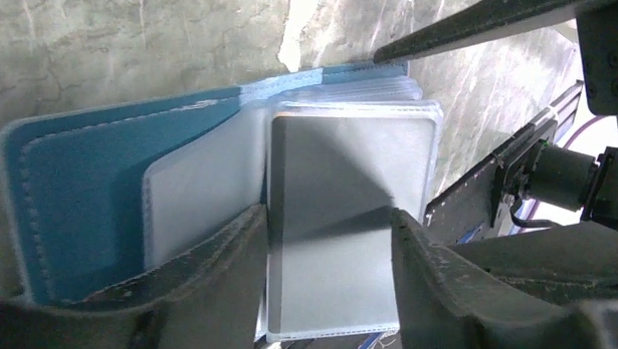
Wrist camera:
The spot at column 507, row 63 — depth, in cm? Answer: Around 32.2cm.
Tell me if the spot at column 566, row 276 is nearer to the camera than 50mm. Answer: No.
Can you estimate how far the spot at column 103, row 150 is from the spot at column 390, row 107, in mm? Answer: roughly 78mm
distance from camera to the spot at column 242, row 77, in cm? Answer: It's roughly 13.3cm from the lens.
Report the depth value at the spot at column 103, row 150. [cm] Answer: Its depth is about 10.7cm.
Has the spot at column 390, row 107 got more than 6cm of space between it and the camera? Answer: Yes.
